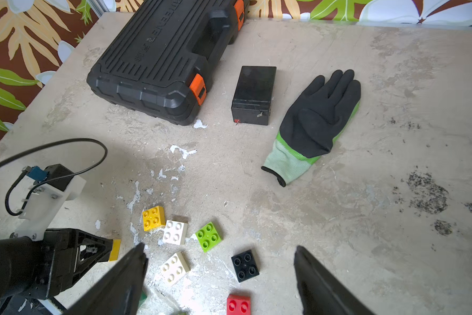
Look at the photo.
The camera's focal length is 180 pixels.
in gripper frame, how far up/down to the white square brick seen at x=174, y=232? down by 5.9 inches
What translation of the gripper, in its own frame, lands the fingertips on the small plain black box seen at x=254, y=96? right by 2.7 inches, up by 1.2 inches, forward by 10.9 inches
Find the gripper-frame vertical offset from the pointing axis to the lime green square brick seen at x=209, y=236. down by 5.7 inches
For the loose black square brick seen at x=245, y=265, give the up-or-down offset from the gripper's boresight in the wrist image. down by 6.3 inches
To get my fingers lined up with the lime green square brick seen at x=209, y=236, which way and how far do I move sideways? left by 0.5 inches
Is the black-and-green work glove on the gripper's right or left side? right
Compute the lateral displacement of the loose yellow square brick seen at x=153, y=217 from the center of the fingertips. left by 4.4 inches
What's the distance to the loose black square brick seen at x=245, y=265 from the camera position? 10.2 inches
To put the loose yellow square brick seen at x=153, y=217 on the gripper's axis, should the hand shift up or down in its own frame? down
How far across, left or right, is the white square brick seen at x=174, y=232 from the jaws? left by 2.8 inches
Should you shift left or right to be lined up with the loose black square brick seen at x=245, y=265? right
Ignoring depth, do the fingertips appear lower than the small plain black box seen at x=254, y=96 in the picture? yes
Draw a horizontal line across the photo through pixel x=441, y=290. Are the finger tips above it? yes
